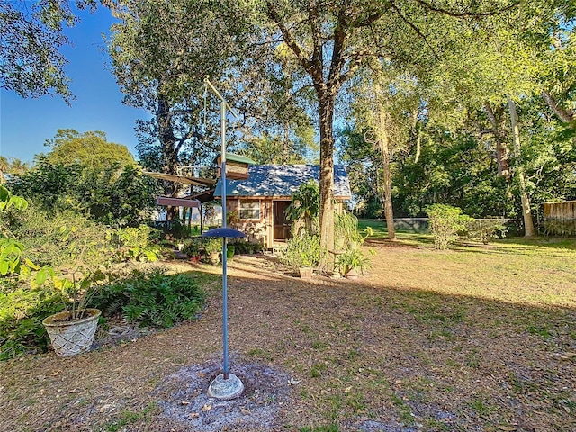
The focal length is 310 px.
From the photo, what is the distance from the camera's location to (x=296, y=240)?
7.50m

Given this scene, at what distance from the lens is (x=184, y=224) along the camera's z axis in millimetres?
13258

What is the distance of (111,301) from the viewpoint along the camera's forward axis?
4.40 m

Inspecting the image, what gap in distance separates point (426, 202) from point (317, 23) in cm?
1679

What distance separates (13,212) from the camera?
21.6ft

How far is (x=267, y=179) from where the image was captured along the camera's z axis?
12.8 metres

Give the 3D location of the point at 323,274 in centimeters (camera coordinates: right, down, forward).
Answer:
(83, 135, 728)

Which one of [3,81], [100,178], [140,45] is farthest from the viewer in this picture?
[100,178]

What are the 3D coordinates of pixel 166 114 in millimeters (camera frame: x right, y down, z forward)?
(-5167, -4290, 13234)

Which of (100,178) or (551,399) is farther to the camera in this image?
(100,178)

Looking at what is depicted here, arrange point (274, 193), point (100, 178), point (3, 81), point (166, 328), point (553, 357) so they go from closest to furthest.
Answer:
point (553, 357)
point (166, 328)
point (3, 81)
point (100, 178)
point (274, 193)

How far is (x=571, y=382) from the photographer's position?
8.62 ft

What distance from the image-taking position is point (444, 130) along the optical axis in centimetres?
1933

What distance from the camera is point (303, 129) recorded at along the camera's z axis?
35.5ft

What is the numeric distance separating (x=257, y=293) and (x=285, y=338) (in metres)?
2.12

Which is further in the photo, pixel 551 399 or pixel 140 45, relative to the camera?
pixel 140 45

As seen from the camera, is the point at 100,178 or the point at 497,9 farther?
the point at 100,178

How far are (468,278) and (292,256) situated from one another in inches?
153

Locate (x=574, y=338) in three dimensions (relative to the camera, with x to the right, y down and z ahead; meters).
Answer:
(3.22, 1.38, 3.51)

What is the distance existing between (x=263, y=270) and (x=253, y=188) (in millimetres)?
4856

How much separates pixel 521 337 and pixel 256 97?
8096 mm

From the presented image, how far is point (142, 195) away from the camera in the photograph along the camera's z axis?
9.89 meters

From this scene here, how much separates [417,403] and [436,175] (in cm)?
1797
